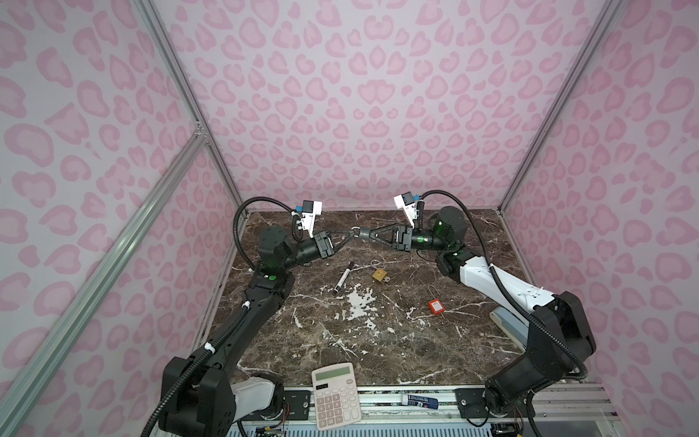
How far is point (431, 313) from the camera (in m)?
0.917
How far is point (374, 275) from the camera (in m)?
1.003
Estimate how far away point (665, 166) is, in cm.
62.1
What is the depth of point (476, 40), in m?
0.787
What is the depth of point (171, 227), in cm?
82.1
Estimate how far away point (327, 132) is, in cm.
98.9
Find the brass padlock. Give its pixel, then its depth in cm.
(380, 274), 100.1 cm
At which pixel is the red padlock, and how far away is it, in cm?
(436, 306), 91.8 cm
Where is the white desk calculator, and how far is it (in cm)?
(336, 403), 73.3 cm
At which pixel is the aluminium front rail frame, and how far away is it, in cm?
(579, 410), 74.2 cm
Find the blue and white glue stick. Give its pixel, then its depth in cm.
(415, 401), 73.4 cm
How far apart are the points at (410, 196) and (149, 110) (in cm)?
73.8
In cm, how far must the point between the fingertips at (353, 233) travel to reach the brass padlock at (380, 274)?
35.9
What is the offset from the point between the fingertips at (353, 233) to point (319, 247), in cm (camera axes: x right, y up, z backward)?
-7.6, -3.3, 6.7
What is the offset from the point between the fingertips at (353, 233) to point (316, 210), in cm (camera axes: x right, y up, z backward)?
-8.7, 5.5, 3.2
